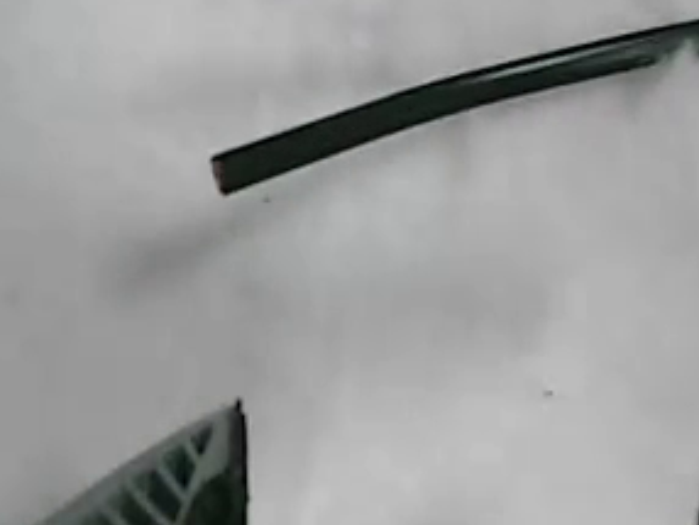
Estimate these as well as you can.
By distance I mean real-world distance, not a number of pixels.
Straight-line distance, point (428,6) to point (362,362): 2.1 inches.
Measured from the camera, point (592,470) is 6.2 inches away.
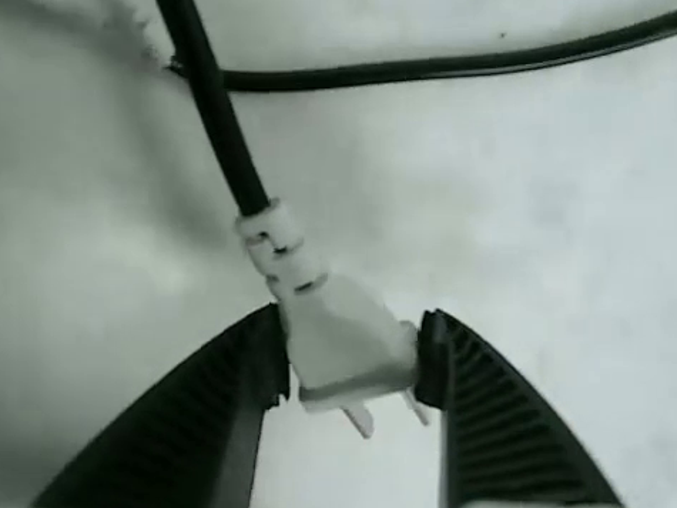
Straight-line distance, point (22,226) to the plug at (341,340): 2.9 inches.
Measured from the camera, point (22,226) is 5.4 inches away.
